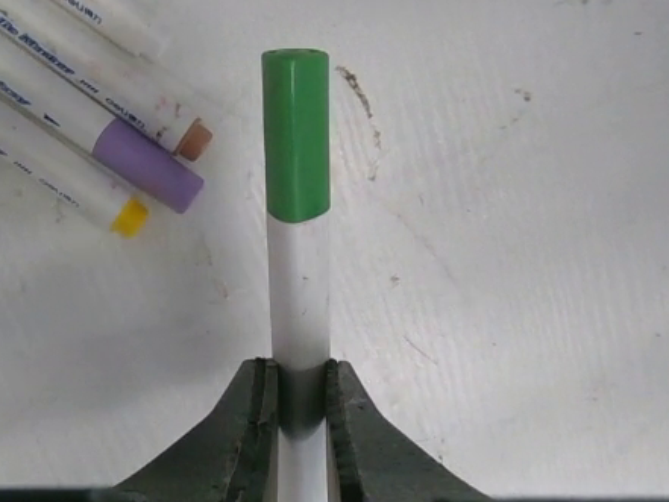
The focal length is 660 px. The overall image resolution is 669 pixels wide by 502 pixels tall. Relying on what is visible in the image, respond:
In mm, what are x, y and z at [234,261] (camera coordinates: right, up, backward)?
(-31, -3, -200)

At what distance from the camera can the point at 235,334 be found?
0.662 ft

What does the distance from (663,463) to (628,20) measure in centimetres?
15.9

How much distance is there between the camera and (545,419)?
23.2 cm

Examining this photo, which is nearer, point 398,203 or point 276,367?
point 276,367

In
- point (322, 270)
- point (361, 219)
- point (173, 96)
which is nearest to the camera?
point (322, 270)

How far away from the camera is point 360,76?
203mm

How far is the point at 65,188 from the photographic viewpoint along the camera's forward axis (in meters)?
0.177

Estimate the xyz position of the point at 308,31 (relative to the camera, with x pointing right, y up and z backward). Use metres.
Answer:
(-0.008, 0.064, -0.198)

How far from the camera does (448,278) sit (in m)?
0.217

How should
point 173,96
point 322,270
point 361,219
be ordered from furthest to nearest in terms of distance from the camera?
point 361,219, point 173,96, point 322,270

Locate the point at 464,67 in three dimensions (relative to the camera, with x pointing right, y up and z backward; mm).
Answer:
(40, 57, -211)

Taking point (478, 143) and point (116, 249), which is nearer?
point (116, 249)

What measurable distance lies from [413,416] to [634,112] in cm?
12.6

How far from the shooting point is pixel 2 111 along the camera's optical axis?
172 millimetres

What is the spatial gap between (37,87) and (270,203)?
86 mm

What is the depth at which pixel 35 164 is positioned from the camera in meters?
0.174

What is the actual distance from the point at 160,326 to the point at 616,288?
0.512ft

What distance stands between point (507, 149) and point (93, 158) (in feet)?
0.420

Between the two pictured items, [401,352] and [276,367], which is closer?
[276,367]

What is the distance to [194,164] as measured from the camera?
19.4 cm

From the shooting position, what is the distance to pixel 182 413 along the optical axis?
7.89 inches

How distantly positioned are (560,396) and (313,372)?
12.8cm
